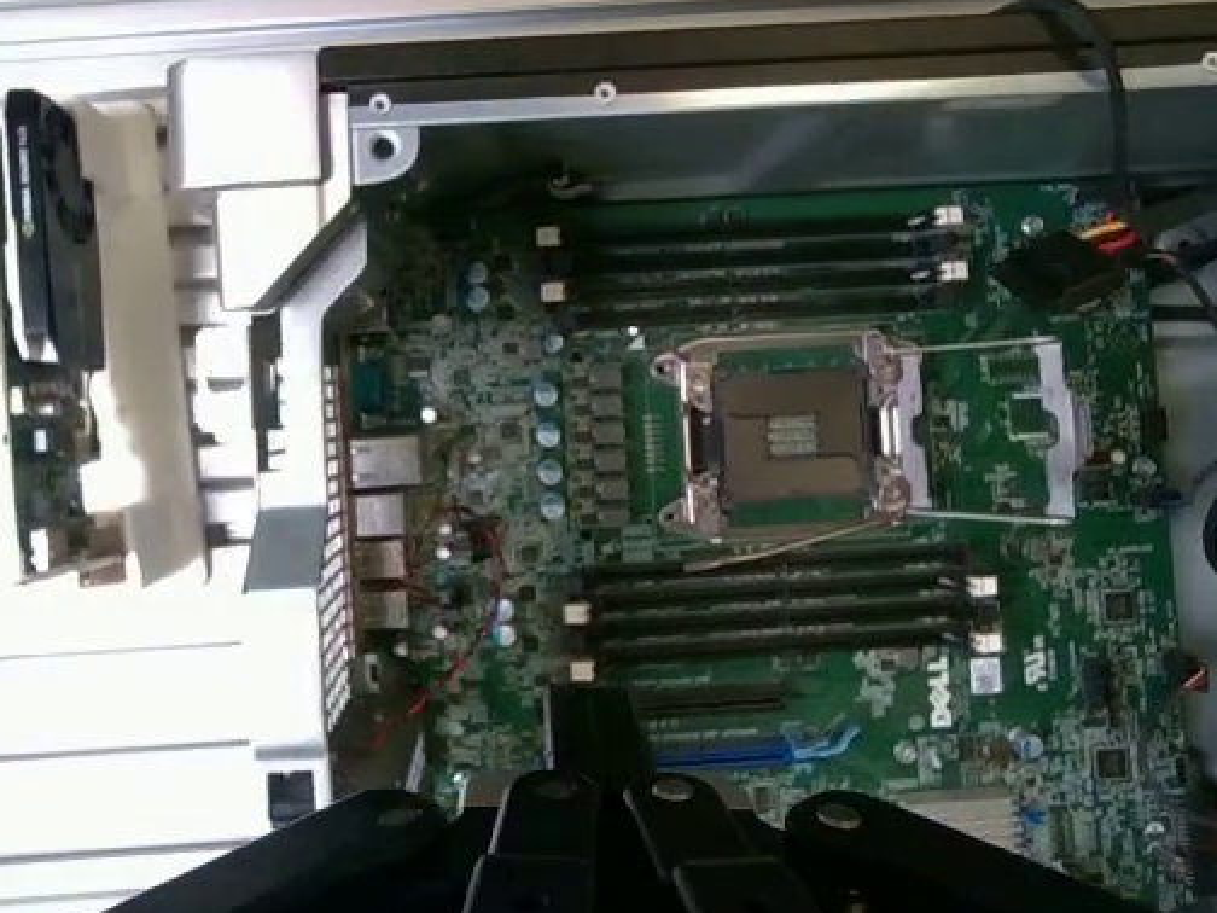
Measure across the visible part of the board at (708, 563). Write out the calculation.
True span ≈ 29.1 cm
Opposite edges: (401, 576), (1166, 544)
Span in the image = √((1166 − 401)² + (576 − 544)²) = 766 px
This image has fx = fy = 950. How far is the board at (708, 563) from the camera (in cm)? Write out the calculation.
Distance = focal length × true span / span in the image = 950 × 29.1 / 766 = 36.1 cm
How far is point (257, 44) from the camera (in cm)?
38.3
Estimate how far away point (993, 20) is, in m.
0.212
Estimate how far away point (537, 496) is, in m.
0.359
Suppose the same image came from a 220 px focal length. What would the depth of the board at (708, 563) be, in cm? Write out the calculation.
Distance = focal length × true span / span in the image = 220 × 29.1 / 766 = 8.4 cm
